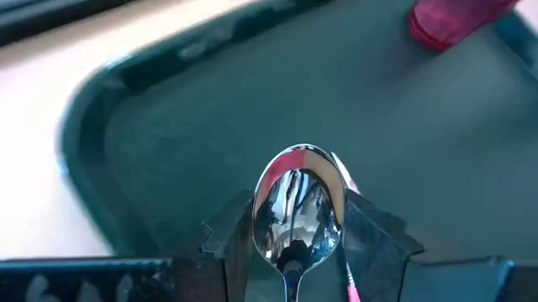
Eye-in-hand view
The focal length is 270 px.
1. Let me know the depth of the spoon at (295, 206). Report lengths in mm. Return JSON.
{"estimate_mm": 89}
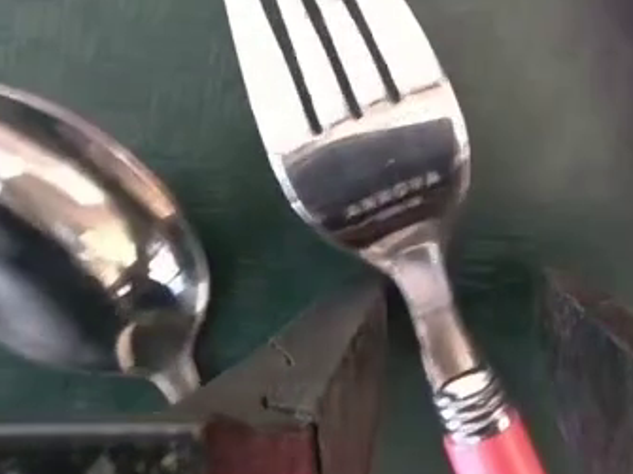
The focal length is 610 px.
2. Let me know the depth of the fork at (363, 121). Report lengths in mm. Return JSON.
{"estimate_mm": 97}
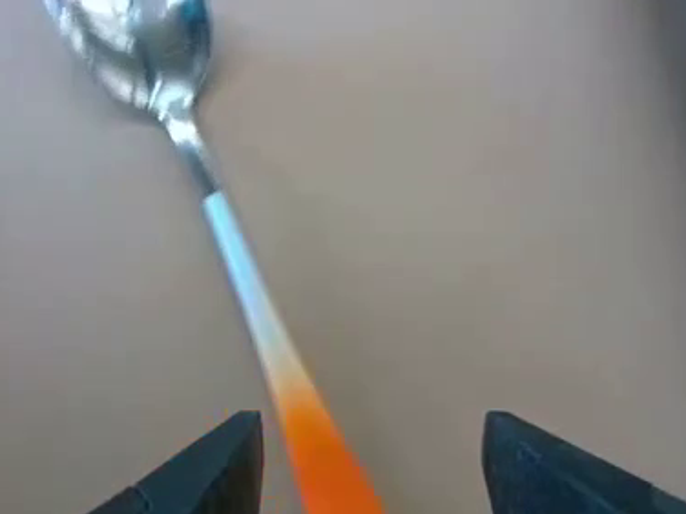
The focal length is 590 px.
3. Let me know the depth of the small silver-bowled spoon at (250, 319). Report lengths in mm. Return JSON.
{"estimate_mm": 139}
